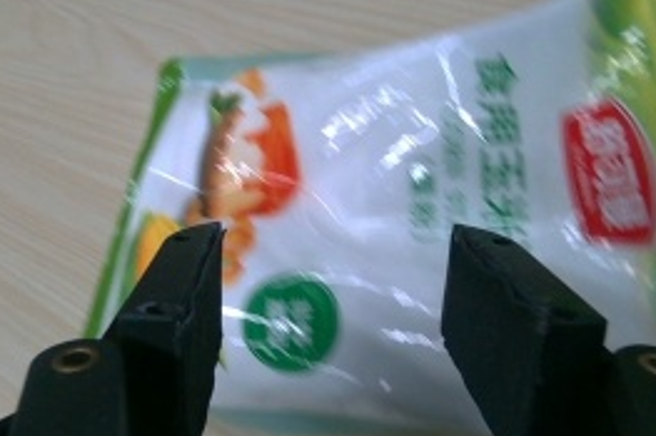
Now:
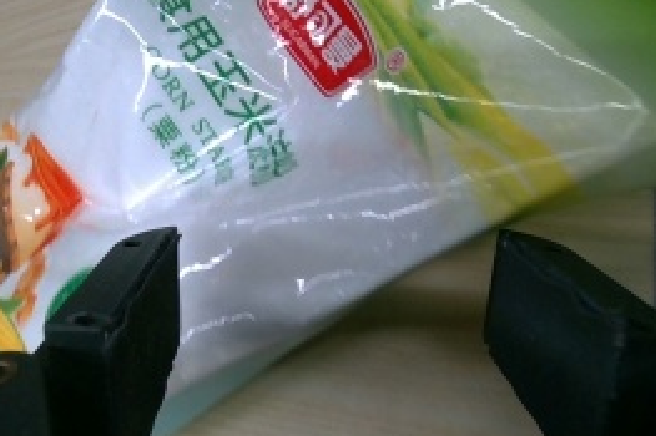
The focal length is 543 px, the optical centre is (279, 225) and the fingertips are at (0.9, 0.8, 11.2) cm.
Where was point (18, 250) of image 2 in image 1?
[218, 198]
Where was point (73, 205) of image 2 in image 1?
[292, 189]
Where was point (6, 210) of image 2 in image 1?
[217, 151]
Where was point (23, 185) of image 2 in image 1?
[245, 139]
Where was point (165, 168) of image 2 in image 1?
[401, 211]
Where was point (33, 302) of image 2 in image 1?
[240, 272]
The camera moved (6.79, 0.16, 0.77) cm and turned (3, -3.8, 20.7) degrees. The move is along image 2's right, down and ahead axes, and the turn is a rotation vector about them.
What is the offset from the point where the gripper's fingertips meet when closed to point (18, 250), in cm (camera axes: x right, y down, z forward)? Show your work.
Match in image 1: (218, 198)
Lens distortion: small
Without the rotation = (218, 198) rotated by (-3, 3.8, -20.7) degrees = (253, 243)
Parallax in x = 253 - 18 = 235 px
Pixels from centre = 253 - 279 = -26 px
Depth = (focal length × move right - pixels from centre × move ahead) / parallax = (543 × 6.79 - (-26) × 0.77) / 235 = (3686.97 - (-20.02)) / 235 = 3706.99 / 235 = 15.8 cm
Right of the camera = (x - centre x) × depth / focal length = (18 - 279) × 15.8 / 543 = -7.6 cm
Down from the camera = (y - centre y) × depth / focal length = (250 - 225) × 15.8 / 543 = 0.7 cm
From the fingertips = (right, down, depth) - fingertips = (-7.6, 0.7, 15.8) - (0.9, 0.8, 11.2) = (-8.5, -0.1, 4.6) cm
Is that point where the fingertips would close? no
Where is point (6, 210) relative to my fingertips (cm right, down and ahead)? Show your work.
Match in image 1: (217, 151)
Lens distortion: small
Without the rotation = (217, 151) rotated by (-3, 3.8, -20.7) degrees = (236, 200)
Parallax in x = 236 - 6 = 230 px
Pixels from centre = 236 - 279 = -43 px
Depth = (focal length × move right - pixels from centre × move ahead) / parallax = (543 × 6.79 - (-43) × 0.77) / 230 = (3686.97 - (-33.11)) / 230 = 3720.08 / 230 = 16.2 cm
Right of the camera = (x - centre x) × depth / focal length = (6 - 279) × 16.2 / 543 = -8.1 cm
Down from the camera = (y - centre y) × depth / focal length = (210 - 225) × 16.2 / 543 = -0.4 cm
From the fingertips = (right, down, depth) - fingertips = (-8.1, -0.4, 16.2) - (0.9, 0.8, 11.2) = (-9.0, -1.2, 5.0) cm
Is that point where the fingertips would close? no
